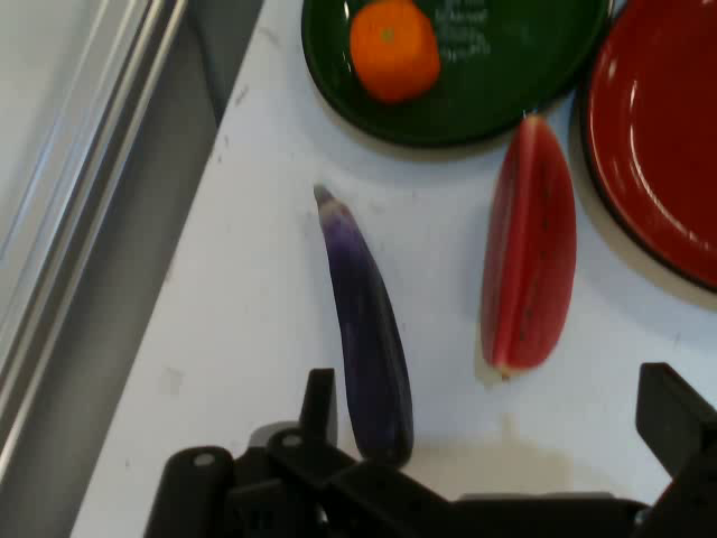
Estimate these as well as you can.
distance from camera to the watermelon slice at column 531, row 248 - 0.393 metres
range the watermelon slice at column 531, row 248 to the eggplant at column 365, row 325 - 0.124 metres
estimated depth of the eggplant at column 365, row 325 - 0.455 metres
